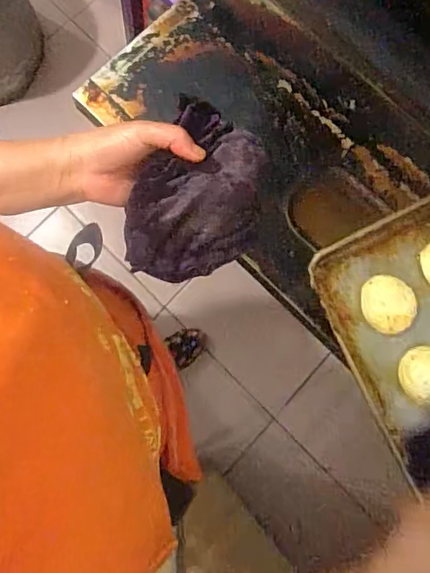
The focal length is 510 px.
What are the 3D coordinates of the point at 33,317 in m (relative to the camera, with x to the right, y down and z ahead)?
(-0.094, 0.013, 0.265)

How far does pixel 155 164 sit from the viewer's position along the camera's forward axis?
16.56 inches

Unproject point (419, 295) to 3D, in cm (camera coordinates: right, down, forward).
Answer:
(23.6, 0.1, 62.4)

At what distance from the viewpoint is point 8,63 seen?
1.24 meters

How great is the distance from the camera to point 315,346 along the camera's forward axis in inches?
58.47

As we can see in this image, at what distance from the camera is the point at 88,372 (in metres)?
0.28

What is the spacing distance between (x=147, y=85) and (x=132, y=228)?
250 mm

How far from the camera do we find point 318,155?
62.4 centimetres

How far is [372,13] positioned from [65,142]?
18.53 inches

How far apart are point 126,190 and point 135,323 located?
0.14 meters

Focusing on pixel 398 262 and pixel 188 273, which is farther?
pixel 398 262

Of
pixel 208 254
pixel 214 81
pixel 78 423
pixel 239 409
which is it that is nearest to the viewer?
pixel 78 423

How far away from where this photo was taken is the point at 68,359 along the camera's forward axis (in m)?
0.27

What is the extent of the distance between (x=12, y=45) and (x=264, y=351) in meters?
1.09

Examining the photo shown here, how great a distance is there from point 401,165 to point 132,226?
375mm

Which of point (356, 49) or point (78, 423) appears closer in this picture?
point (78, 423)

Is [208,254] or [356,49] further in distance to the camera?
[356,49]

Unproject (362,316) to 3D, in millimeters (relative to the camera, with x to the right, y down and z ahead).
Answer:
(170, 24, 624)

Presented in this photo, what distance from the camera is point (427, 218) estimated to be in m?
0.61

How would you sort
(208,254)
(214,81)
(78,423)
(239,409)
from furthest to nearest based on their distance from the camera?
(239,409) > (214,81) > (208,254) > (78,423)

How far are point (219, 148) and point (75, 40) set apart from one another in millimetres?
1312

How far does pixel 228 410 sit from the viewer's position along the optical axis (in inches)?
59.68

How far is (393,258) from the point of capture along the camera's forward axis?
2.043 ft
